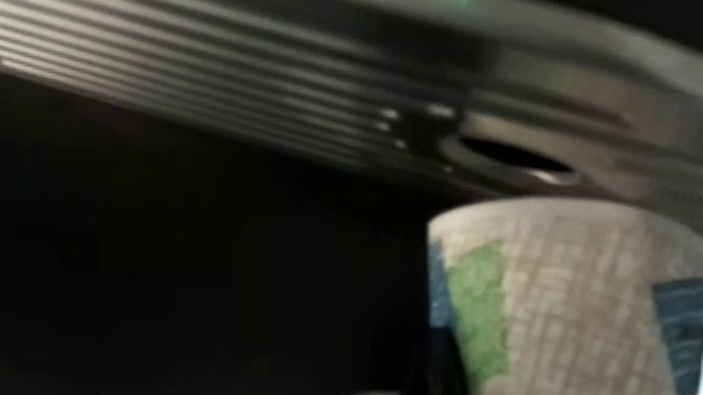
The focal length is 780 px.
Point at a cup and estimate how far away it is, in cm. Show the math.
Location: (569, 314)
Opposite edges: (430, 361), (699, 375)
Span in the image = √((699 − 430)² + (375 − 361)²) = 269 px
Real span ≈ 5.3 cm
Depth = focal length × real span ÷ span in the image = 780 × 5.3 ÷ 269 = 15.4 cm
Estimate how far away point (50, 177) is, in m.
0.198
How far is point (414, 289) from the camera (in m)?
0.206
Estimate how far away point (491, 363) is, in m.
0.148
